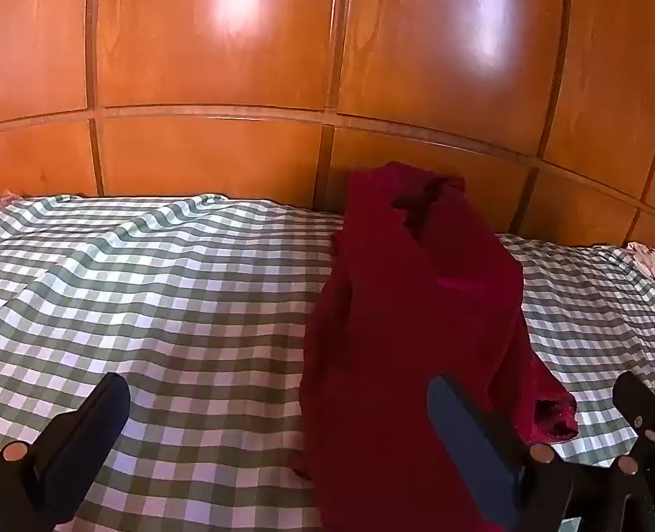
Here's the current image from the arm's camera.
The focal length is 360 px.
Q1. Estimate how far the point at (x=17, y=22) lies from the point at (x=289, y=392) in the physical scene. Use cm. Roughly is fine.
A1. approx. 73 centimetres

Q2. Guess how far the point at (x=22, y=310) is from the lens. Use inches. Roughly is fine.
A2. approx. 10 inches

